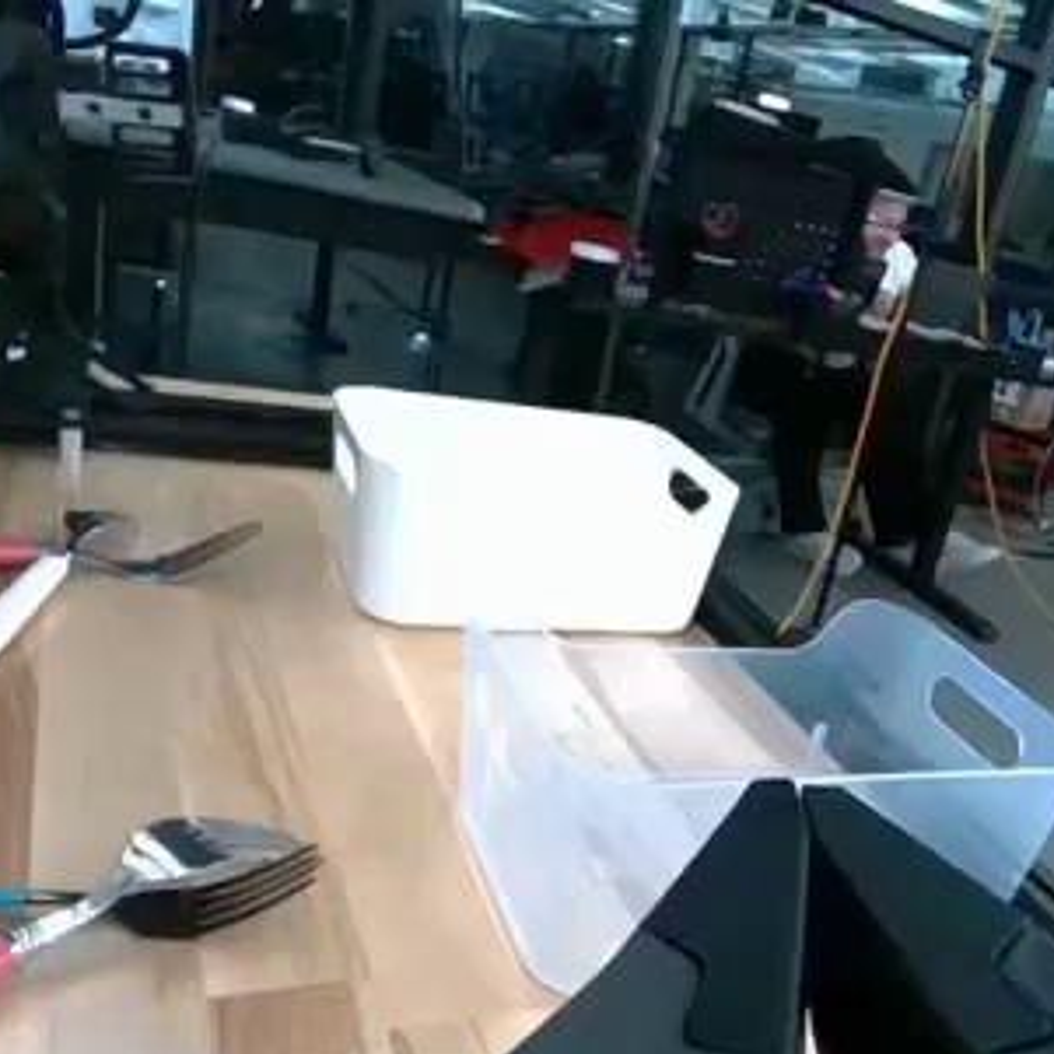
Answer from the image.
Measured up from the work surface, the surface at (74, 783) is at zero centimetres.
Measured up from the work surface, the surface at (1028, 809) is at six centimetres.
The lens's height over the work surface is twenty-four centimetres.
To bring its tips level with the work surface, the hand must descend eighteen centimetres.
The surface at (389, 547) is four centimetres above the work surface.
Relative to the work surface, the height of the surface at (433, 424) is seven centimetres.
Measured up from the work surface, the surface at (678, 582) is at three centimetres.
